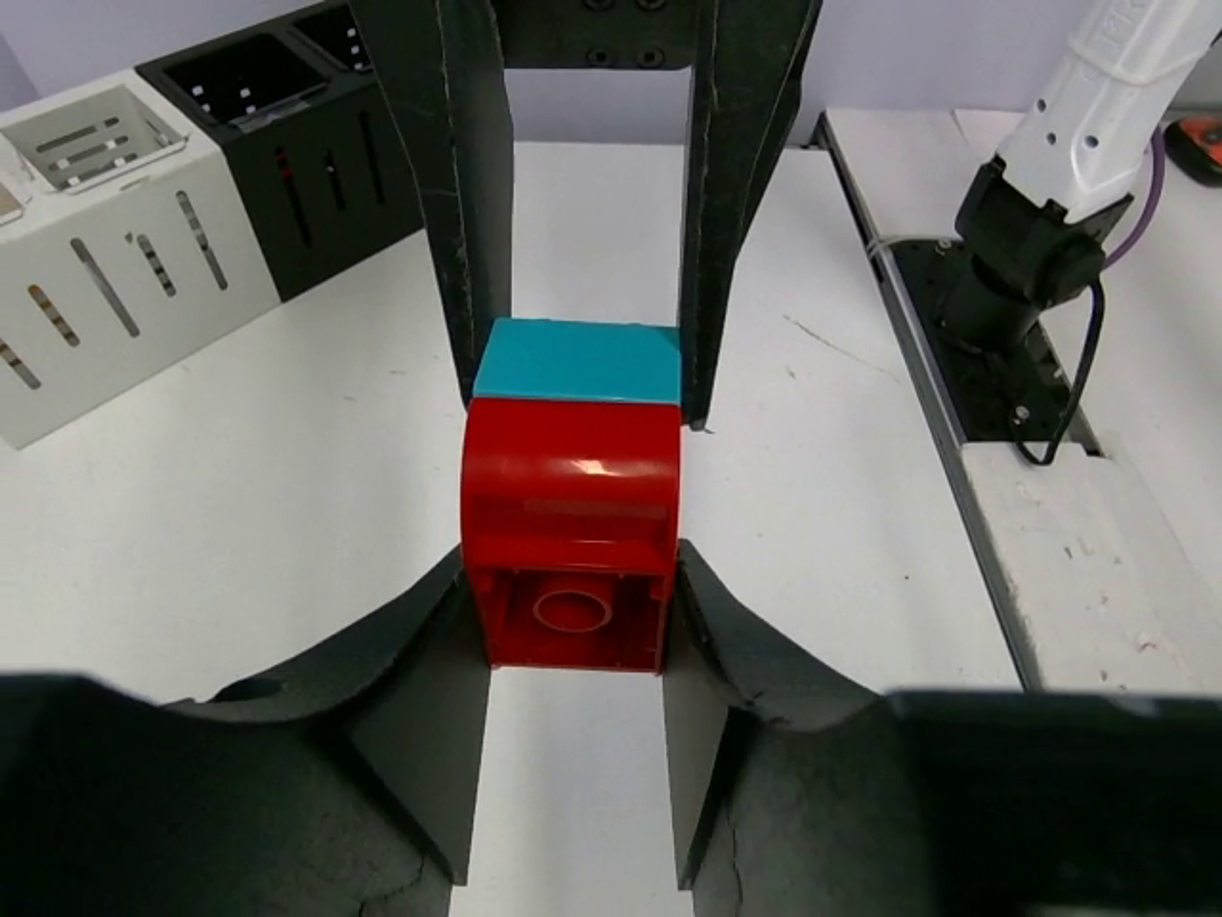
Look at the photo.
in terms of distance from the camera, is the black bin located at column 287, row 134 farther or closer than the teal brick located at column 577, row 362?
farther
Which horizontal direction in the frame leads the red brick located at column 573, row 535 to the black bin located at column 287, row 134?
left
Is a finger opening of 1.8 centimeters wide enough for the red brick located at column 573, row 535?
no
